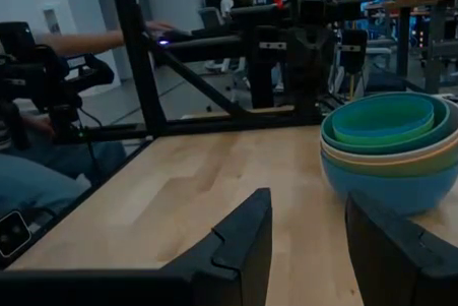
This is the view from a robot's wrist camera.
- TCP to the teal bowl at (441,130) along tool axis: 23.0 cm
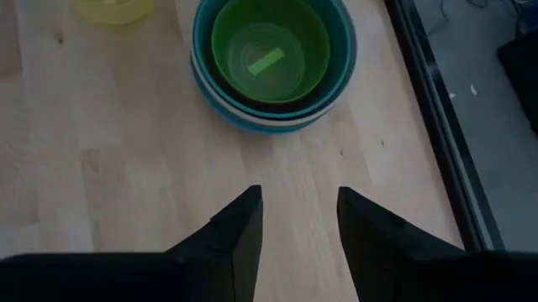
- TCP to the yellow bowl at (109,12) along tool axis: 27.4 cm
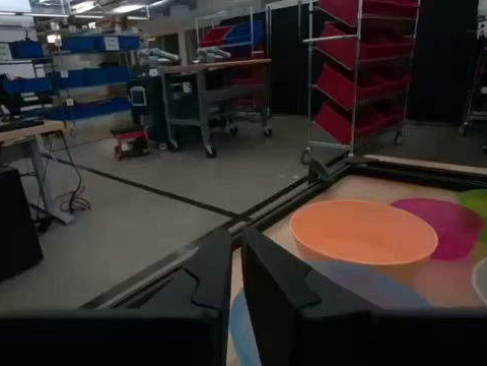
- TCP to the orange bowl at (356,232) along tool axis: 33.7 cm
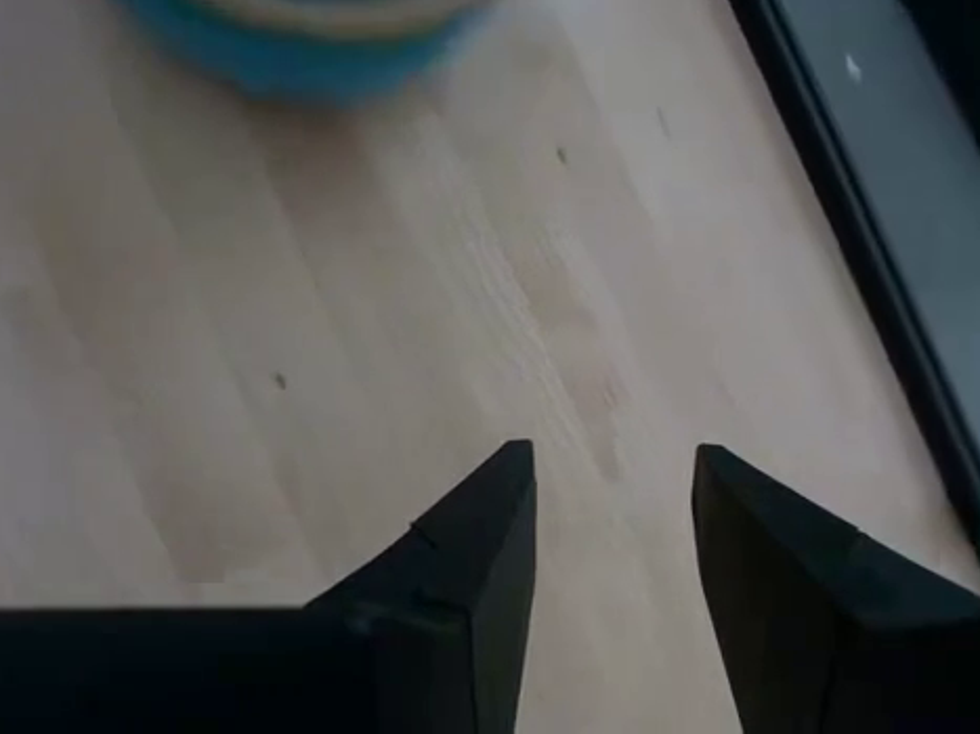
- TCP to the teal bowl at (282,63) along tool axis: 15.9 cm
